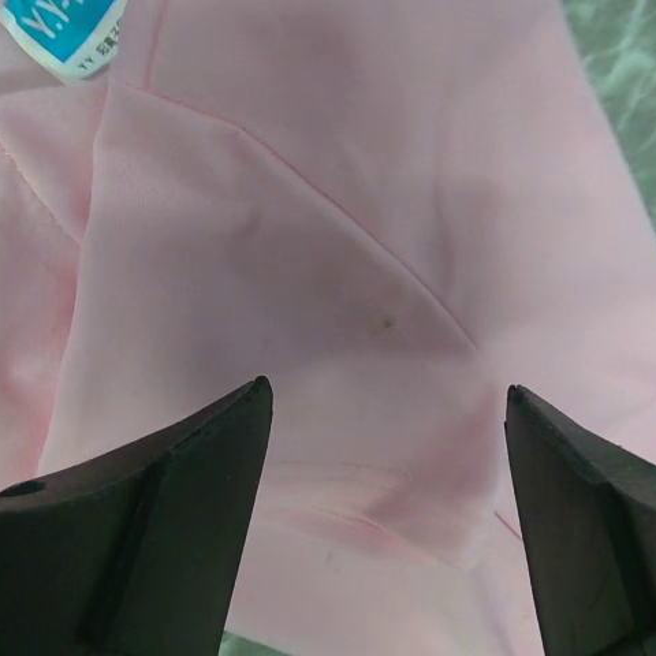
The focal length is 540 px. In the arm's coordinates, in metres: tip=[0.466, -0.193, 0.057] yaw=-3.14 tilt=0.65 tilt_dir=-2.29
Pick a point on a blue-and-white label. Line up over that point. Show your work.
Blue-and-white label: at (71, 34)
Going straight down, the gripper lands at: (345, 347)
Offset right in the image ~ -0.061 m
Offset up in the image ~ 0.088 m
Image right, in the arm's axes = (cos(yaw), sin(yaw)) = (cos(-3.14), sin(-3.14)) = (-1.000, -0.002)
Image up, in the arm's axes = (-sin(yaw), cos(yaw)) = (0.002, -1.000)
Move = offset right * image right + offset up * image up = -0.061 * (-1.000, -0.002) + 0.088 * (0.002, -1.000) = (0.061, -0.088) m
New position = tip + move = (0.466, -0.193) + (0.061, -0.088) = (0.527, -0.281) m
Length of the move = sqrt(0.061**2 + (-0.088)**2) = 0.107 m
Lined up to begin with (within 0.02 m)? 0.107 >= 0.02, so no
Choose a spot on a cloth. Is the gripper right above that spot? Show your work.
Cloth: at (372, 205)
Going straight down, the gripper lands at: (345, 347)
Offset right in the image ~ 0.011 m
Offset up in the image ~ 0.045 m
Image right, in the arm's axes = (cos(yaw), sin(yaw)) = (cos(-3.14), sin(-3.14)) = (-1.000, -0.002)
Image up, in the arm's axes = (-sin(yaw), cos(yaw)) = (0.002, -1.000)
Move = offset right * image right + offset up * image up = 0.011 * (-1.000, -0.002) + 0.045 * (0.002, -1.000) = (-0.011, -0.045) m
New position = tip + move = (0.466, -0.193) + (-0.011, -0.045) = (0.455, -0.238) m
Length of the move = sqrt((-0.011)**2 + (-0.045)**2) = 0.046 m
Lined up (within 0.02 m)? 0.046 >= 0.02, so no
